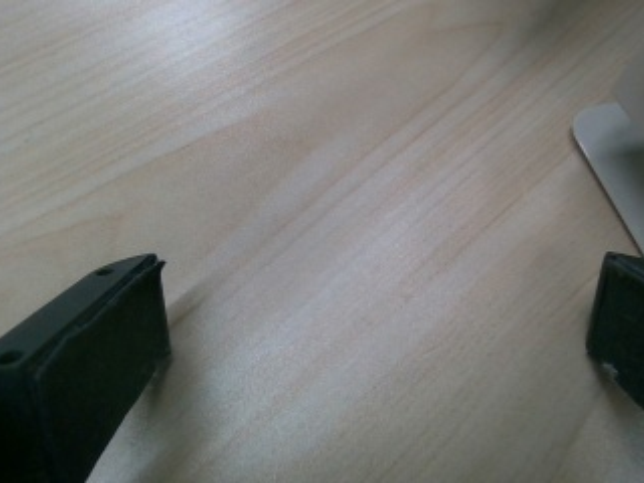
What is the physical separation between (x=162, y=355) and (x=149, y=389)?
0.44 inches

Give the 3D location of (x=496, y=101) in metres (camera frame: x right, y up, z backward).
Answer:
(0.053, 0.043, -0.132)

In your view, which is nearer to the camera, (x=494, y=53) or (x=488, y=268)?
(x=488, y=268)

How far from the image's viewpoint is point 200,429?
0.305 feet

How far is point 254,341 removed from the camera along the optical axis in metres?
0.101

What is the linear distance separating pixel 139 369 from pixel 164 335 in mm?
14

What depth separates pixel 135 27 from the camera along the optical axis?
0.486ft

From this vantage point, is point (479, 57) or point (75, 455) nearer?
point (75, 455)

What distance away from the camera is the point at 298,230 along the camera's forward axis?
4.47 inches

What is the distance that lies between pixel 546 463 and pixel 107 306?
0.090 meters

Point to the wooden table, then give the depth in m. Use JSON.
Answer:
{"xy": [260, 151], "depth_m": 0.125}

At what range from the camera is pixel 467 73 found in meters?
0.137

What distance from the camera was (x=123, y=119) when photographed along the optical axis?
0.131 m

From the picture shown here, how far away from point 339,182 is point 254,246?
0.029m

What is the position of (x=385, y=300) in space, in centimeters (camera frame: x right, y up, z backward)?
(1.5, -1.4, -10.5)

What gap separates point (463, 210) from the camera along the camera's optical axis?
0.115 m

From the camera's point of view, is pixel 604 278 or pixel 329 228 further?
pixel 329 228

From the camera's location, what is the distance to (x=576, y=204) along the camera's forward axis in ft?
0.379
